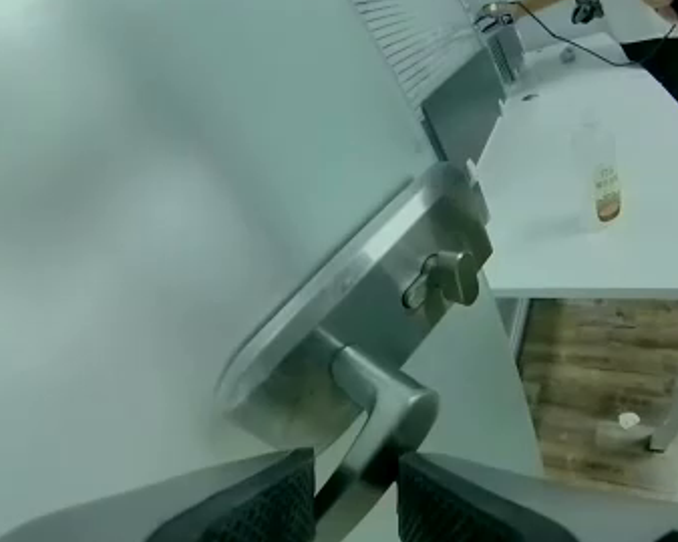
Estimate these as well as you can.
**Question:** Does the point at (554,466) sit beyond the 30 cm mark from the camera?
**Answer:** Yes.

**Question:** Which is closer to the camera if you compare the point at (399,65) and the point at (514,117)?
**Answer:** The point at (399,65).

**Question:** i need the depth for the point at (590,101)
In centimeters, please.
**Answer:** 74.1 cm.

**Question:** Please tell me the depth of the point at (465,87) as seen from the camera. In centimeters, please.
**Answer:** 78.1 cm.

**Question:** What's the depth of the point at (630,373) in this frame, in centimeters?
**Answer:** 73.6 cm.

